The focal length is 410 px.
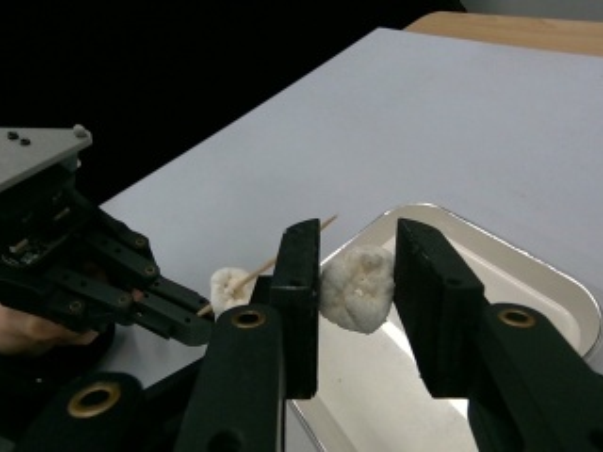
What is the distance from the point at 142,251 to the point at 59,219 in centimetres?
4.5

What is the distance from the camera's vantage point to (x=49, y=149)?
0.193 m

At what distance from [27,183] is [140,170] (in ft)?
3.175

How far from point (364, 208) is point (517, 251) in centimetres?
13.2

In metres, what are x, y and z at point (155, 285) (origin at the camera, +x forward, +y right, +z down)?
(0.236, -0.082, 0.033)

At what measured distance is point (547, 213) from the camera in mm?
259

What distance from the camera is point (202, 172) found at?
0.497m

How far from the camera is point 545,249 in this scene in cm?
24.1

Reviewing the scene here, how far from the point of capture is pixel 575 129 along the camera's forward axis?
0.300 metres

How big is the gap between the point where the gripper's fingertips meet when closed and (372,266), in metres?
0.024

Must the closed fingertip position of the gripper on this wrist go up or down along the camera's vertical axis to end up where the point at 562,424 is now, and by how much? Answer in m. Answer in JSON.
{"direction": "down", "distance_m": 0.016}

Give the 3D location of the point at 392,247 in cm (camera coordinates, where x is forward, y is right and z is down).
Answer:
(28.9, 6.5, 1.5)

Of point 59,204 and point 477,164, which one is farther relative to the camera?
point 477,164

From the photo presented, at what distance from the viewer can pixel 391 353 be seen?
23.2 centimetres

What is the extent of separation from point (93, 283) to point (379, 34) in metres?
0.538

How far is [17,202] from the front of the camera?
191mm

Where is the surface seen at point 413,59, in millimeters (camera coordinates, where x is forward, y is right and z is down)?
(492, 137, -204)

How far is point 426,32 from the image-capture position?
56.8cm

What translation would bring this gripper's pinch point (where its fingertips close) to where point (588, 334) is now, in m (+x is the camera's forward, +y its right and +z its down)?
(0.077, 0.123, 0.046)

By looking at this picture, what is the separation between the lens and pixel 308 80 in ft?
1.885

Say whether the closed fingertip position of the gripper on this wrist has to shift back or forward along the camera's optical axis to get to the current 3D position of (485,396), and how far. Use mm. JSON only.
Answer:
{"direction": "back", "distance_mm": 46}

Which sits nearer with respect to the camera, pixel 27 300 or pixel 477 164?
pixel 27 300

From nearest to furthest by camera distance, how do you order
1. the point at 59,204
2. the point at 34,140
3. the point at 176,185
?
the point at 34,140
the point at 59,204
the point at 176,185

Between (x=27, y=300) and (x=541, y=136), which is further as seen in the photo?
(x=541, y=136)

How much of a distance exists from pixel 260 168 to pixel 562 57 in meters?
0.315

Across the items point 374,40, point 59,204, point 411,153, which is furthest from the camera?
point 374,40

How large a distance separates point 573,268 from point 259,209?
0.260 meters
